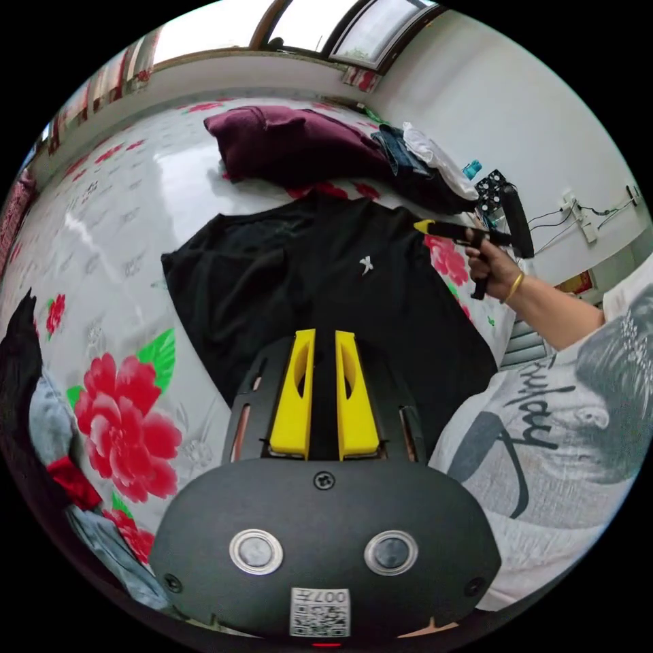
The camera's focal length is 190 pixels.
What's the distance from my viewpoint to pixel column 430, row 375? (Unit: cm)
about 36.0 cm

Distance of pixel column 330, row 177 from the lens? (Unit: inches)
about 17.4 in

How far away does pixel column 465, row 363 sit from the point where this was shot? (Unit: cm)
about 41.0 cm

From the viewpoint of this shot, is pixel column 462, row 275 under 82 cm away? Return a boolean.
true

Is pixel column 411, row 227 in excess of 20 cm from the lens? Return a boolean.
true

